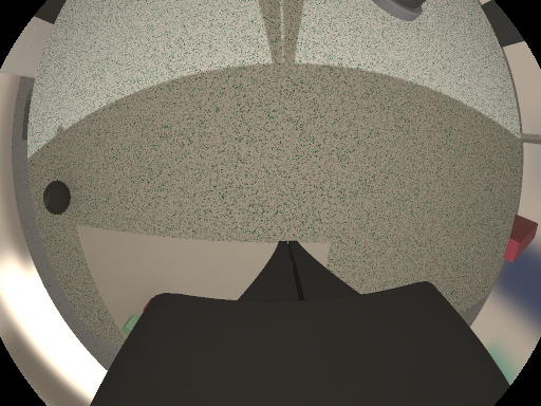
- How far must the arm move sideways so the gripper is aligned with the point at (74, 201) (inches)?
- left 11.8 in
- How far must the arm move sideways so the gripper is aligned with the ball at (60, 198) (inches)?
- left 11.5 in
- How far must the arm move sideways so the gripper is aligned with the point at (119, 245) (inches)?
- left 8.0 in
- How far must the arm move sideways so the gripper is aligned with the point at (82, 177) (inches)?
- left 10.4 in
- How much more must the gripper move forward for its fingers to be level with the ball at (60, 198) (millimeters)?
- 23 mm
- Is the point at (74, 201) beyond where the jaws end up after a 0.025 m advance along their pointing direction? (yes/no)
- yes
